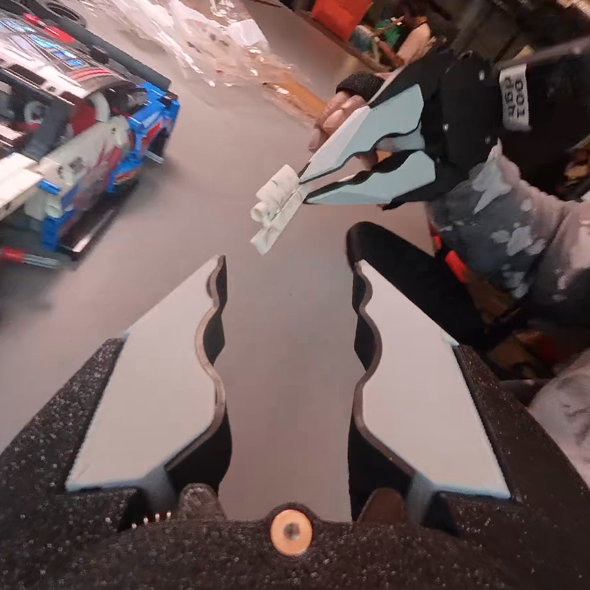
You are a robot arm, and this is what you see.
Query: For this image, determine the depth of the spot at pixel 119,326. Report lengths in centimetres. Roughly is fine.
Result: 19 cm
Query: What is the distance between the camera and the spot at pixel 385,271 (centimetres)? Roughly is fine.
Result: 36 cm
Query: How much more distant than the spot at pixel 548,441 is the spot at pixel 488,182 (centimetres)? Roughly is fine.
Result: 29 cm
Query: Tell me if the spot at pixel 187,145 is farther away than the spot at pixel 116,160.
Result: Yep
Query: I need the actual distance from the spot at pixel 548,441 to the spot at pixel 119,326, not the on-screen one. Report lengths in centimetres. Roughly is fine.
Result: 19 cm
Query: Tell me if the spot at pixel 196,242 is nearer to the camera than 57 cm.
Result: Yep
